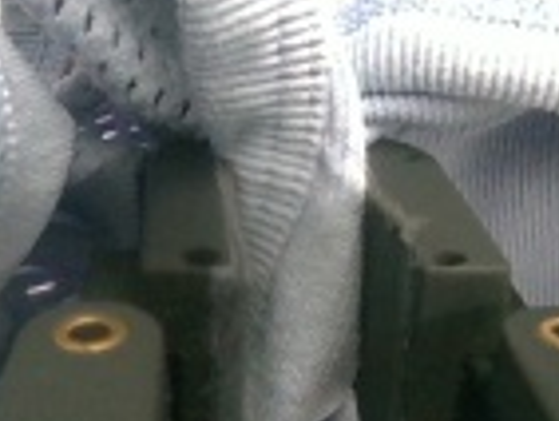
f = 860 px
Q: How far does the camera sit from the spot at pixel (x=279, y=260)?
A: 99 millimetres
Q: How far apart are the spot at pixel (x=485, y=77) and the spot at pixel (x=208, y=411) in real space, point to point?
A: 51 millimetres
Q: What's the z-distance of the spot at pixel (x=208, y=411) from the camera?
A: 86 millimetres
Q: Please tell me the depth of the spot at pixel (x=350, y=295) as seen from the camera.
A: 102 millimetres
